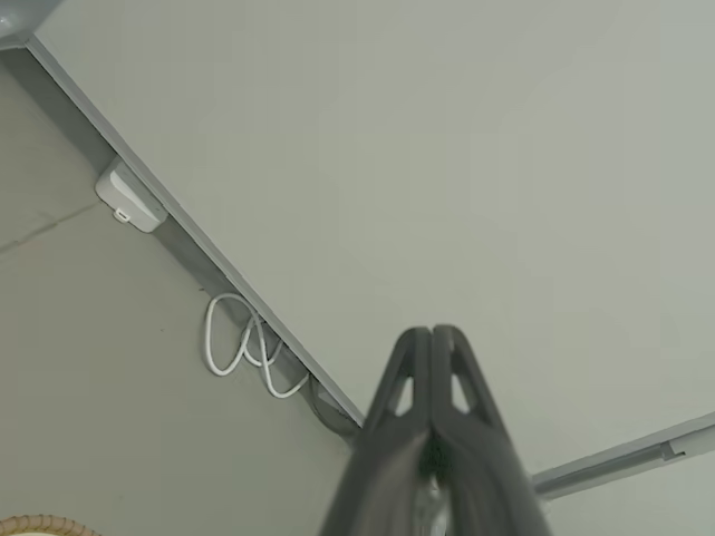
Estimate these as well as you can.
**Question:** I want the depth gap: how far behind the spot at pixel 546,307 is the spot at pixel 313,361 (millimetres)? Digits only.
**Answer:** 131

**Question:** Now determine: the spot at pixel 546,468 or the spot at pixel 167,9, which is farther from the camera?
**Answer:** spot at pixel 546,468

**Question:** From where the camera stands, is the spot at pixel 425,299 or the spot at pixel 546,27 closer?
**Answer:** spot at pixel 546,27

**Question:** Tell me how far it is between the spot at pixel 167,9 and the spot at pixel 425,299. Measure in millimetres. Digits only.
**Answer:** 474

